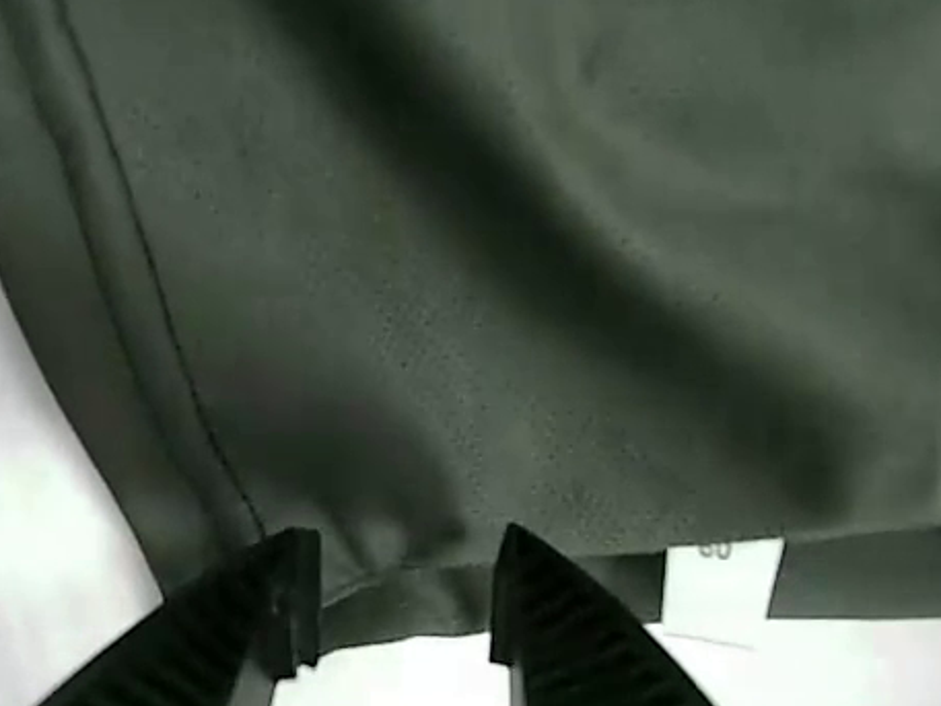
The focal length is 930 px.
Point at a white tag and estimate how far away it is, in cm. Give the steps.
Location: (717, 579)
Endpoints: (663, 585), (771, 595)
Size in the image = sqrt((771 - 663)^2 + (595 - 585)^2) = 108 px
Real size ≈ 1.9 cm
Depth = focal length * real size / size in the image = 930 * 1.9 / 108 = 16.4 cm
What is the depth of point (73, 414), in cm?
14.4
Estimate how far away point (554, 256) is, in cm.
13.3
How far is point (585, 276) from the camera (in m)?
0.134
